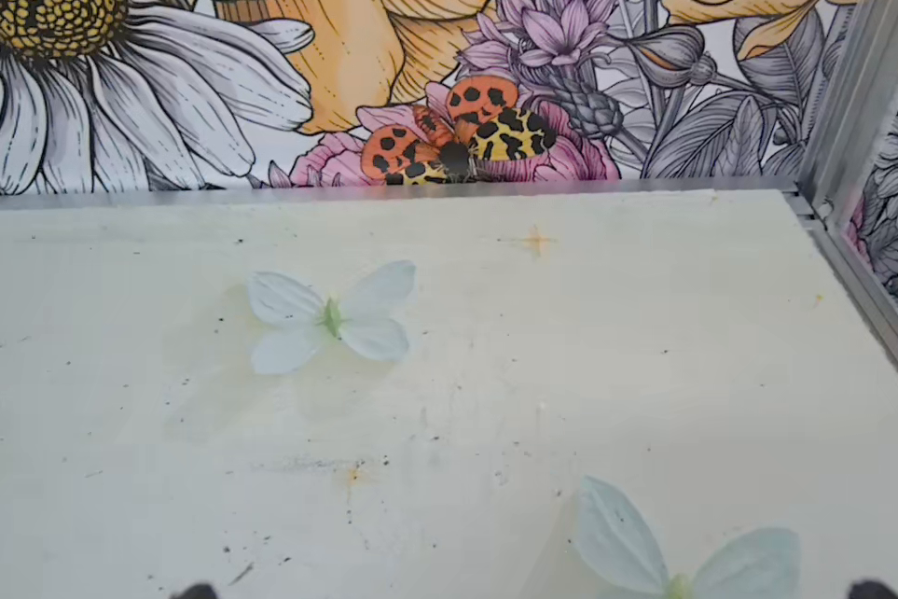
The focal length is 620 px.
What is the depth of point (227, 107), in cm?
45.9
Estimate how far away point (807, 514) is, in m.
0.305
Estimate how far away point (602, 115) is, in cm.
49.8
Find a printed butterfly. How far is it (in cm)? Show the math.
Pixel: (485, 128)
Opposite edges: (364, 172), (521, 109)
Size in pixels = √((521 − 364)² + (172 − 109)²) = 169 px
Real size ≈ 13.6 cm
Depth = focal length × real size / size in pixels = 620 × 13.6 / 169 = 49.9 cm
